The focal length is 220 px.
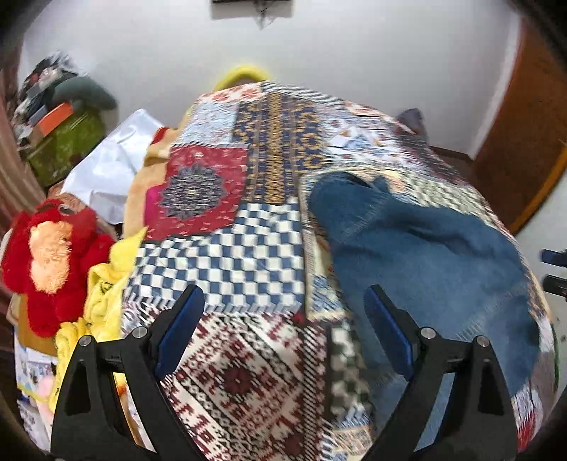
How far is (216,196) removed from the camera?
0.35m

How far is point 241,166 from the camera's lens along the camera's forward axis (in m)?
0.39

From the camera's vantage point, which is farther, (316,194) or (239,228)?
(239,228)

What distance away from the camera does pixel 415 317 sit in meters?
0.14

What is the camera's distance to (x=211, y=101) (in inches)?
17.84

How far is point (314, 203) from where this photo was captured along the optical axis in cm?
24.0

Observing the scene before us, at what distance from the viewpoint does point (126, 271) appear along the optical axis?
0.834 ft

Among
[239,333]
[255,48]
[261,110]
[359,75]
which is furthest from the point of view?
[359,75]

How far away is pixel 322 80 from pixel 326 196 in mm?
1224

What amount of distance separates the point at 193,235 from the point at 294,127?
0.30 meters

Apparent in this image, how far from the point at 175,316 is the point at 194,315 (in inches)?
0.65

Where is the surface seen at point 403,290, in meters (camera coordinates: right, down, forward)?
(0.099, 0.052, 0.158)

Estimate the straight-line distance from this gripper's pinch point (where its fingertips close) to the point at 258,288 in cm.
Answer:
13.0

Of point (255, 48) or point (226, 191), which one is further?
point (255, 48)

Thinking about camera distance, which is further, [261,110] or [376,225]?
[261,110]

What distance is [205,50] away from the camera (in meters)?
0.84

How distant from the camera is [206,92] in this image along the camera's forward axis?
1.06 meters

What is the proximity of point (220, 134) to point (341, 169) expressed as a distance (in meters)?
0.25

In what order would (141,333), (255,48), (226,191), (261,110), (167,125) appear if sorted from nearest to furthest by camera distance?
(141,333), (226,191), (261,110), (255,48), (167,125)

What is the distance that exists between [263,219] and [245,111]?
30.4 cm

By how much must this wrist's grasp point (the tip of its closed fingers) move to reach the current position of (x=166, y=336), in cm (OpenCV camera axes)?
(-4.4, 0.6, -6.5)

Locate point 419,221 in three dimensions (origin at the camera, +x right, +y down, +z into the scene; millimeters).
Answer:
(126, -6, 177)

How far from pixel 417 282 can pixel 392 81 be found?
1475 mm

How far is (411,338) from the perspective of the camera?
0.209ft

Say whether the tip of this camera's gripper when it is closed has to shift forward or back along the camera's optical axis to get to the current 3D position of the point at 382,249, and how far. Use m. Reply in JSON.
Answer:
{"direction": "forward", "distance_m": 0.052}

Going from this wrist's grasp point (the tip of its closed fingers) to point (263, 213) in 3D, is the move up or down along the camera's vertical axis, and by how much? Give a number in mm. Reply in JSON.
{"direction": "up", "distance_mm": 54}

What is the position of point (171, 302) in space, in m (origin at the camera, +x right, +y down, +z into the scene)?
(-0.134, 0.088, 0.223)
